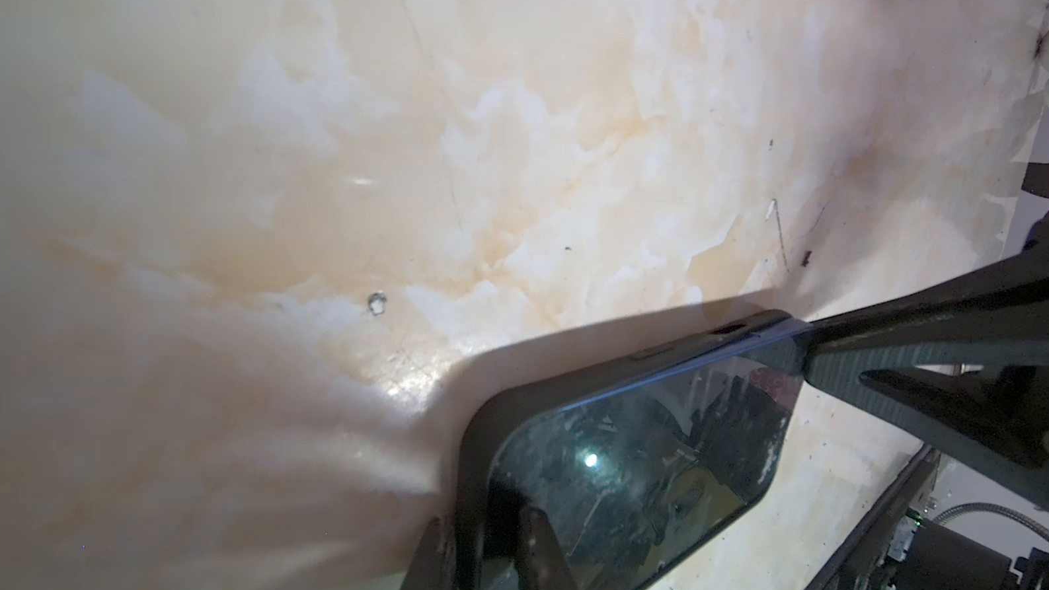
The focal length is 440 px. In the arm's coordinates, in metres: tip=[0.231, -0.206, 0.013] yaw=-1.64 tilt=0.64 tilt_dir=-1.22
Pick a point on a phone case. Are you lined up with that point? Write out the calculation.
Phone case: pixel (474, 439)
Spot straight below the gripper: (479, 546)
Error right in the image ≈ 0.001 m
Error up in the image ≈ 0.022 m
Image right, in the arm's axes = (cos(yaw), sin(yaw)) = (cos(-1.64), sin(-1.64)) = (-0.069, -0.998)
Image up, in the arm's axes = (-sin(yaw), cos(yaw)) = (0.998, -0.069)
Move = error right × image right + error up × image up = 0.001 × (-0.069, -0.998) + 0.022 × (0.998, -0.069) = (0.022, -0.003) m
New position = tip + move = (0.231, -0.206) + (0.022, -0.003) = (0.253, -0.209) m
Distance to move = √(0.022² + (-0.003)²) = 0.022 m
Lined up (within 0.02 m)? 0.022 ≥ 0.02, so no
